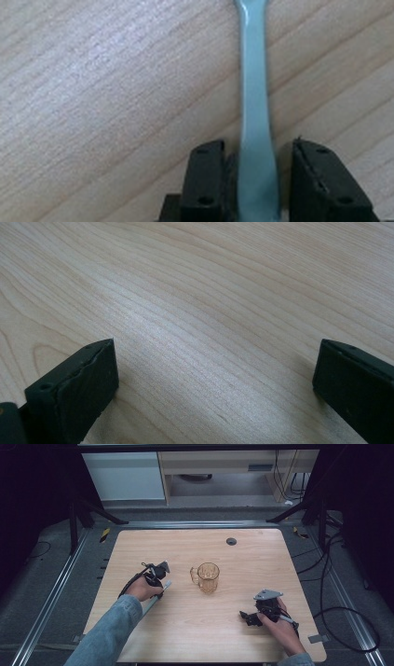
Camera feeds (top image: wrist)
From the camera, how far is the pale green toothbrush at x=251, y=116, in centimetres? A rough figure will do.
That's 10 centimetres.
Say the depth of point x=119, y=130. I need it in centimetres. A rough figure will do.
It's roughly 11 centimetres from the lens.
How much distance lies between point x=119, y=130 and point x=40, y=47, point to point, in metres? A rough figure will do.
Estimated: 0.03 metres.
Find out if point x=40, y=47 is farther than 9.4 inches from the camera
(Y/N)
N
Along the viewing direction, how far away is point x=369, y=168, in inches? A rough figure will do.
Point x=369, y=168 sits about 4 inches away.
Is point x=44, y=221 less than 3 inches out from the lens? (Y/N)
N
